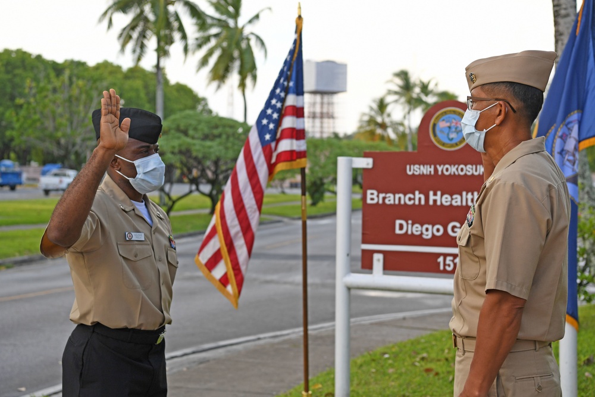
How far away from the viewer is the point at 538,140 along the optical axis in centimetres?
248

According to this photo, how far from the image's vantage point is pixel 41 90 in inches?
1483

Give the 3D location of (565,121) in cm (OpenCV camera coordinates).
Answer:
(173, -50, 431)

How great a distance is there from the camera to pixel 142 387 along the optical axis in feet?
10.4

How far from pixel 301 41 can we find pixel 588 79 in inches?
81.5

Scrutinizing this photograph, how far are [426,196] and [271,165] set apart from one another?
47.3 inches

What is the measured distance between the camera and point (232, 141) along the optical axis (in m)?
24.7

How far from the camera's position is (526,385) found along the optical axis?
2.35 meters

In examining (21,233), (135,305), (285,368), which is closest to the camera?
(135,305)

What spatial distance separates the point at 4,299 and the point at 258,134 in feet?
22.7

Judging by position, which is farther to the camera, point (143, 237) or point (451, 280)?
point (451, 280)

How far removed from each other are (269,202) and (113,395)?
121ft

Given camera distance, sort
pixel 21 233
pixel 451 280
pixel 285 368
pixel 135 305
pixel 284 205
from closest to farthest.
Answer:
pixel 135 305
pixel 451 280
pixel 285 368
pixel 21 233
pixel 284 205

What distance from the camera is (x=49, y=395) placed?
585 cm

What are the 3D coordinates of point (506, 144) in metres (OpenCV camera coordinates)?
(0.79, -0.20, 2.54)

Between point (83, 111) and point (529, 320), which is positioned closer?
point (529, 320)

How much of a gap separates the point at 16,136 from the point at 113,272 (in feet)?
131

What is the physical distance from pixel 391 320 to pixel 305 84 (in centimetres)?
458

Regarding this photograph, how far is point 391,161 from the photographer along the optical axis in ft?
16.2

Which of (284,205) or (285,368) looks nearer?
(285,368)

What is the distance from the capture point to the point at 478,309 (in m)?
2.43

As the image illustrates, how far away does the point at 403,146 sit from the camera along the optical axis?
66.8 m

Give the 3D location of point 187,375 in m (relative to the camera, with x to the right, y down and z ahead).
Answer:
(-1.08, 1.74, 6.53)
